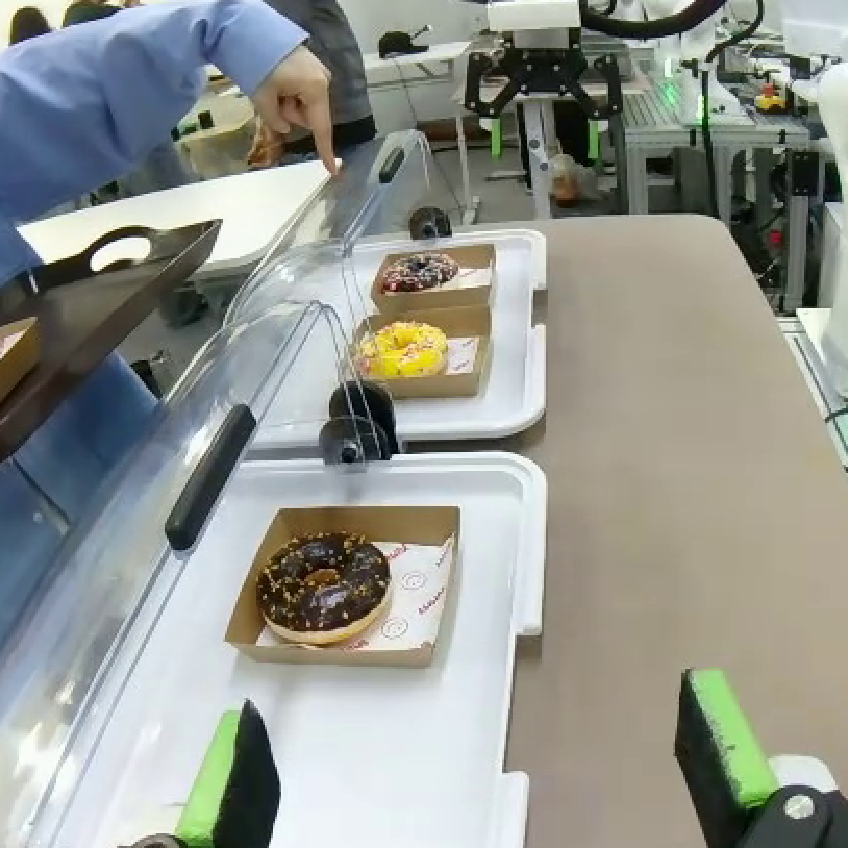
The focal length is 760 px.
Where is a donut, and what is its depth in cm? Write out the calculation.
Pixel: (326, 588)
Endpoints: (257, 588), (390, 588)
Size in pixels = 390 − 257 = 133 px
Real size ≈ 9.3 cm
Depth = focal length × real size / size in pixels = 760 × 9.3 / 133 = 53.1 cm
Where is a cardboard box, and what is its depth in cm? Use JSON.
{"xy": [413, 526], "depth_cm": 55.3}
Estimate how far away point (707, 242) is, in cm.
91.2
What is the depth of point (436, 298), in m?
0.835
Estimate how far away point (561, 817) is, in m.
0.384
